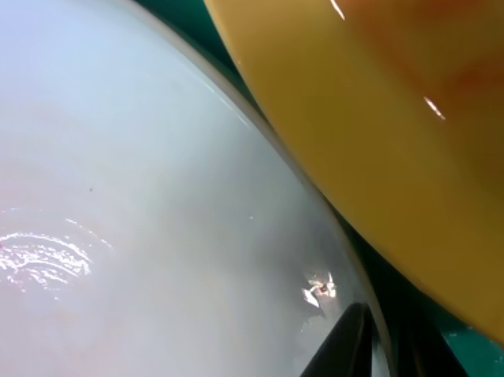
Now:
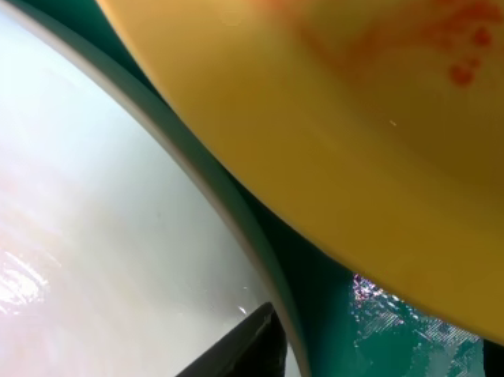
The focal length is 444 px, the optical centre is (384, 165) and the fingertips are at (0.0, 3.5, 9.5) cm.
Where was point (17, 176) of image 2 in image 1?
[117, 171]
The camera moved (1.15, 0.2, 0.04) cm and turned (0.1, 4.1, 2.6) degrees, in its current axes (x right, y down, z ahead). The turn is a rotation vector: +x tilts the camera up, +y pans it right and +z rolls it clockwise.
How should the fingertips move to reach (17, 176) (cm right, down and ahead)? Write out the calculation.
Match in image 1: (117, 171)
Lens distortion: small
Corrected for the turn = (117, 171) rotated by (-0.1, -4.1, -2.6) degrees = (72, 186)
Disparity in x = 72 - 17 = 55 px
Pixels from centre = 72 - 384 = -312 px
Depth = (focal length * move right - pixels from centre * move ahead) / disparity = (444 * 1.15 - (-312) * 0.04) / 55 = (510.6 - (-12.48)) / 55 = 523.08 / 55 = 9.5 cm
Right of the camera = (x - centre x) * depth / focal length = (17 - 384) * 9.5 / 444 = -7.9 cm
Down from the camera = (y - centre y) * depth / focal length = (176 - 165) * 9.5 / 444 = 0.2 cm
Offset = (right, down, depth) - fingertips = (-7.9, 0.2, 9.5) - (0.0, 3.5, 9.5) = (-7.9, -3.3, 0.0) cm
Would the fingertips close on that exact spot? no
